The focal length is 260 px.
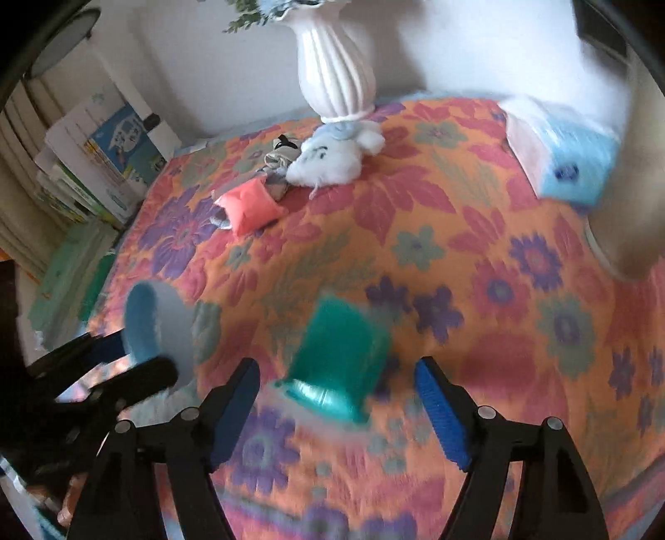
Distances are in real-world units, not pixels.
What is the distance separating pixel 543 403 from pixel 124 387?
205 mm

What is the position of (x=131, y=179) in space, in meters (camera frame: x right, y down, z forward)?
(-0.417, -0.236, 0.362)

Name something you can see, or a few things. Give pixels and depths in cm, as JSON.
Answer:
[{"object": "green soft pack", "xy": [339, 361], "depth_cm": 10.6}, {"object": "flowered bedspread", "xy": [477, 232], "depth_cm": 14.5}]

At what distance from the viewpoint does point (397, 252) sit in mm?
155

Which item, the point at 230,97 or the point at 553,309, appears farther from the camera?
the point at 230,97

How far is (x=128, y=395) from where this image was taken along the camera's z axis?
3.38 inches

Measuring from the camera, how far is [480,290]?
12.8 centimetres

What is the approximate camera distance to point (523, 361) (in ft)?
0.33

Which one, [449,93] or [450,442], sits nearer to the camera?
[450,442]

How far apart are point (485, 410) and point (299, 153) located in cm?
25.5

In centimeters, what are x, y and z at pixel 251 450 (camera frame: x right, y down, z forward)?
(-4.6, 8.7, 11.9)

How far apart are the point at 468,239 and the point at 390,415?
0.12 metres

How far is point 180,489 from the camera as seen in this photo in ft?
0.13

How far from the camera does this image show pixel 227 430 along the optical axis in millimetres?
75

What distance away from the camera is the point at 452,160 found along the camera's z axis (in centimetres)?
18.4

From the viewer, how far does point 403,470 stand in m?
0.10

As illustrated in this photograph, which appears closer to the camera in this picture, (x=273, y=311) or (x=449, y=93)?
(x=273, y=311)

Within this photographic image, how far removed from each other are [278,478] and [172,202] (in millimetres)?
373
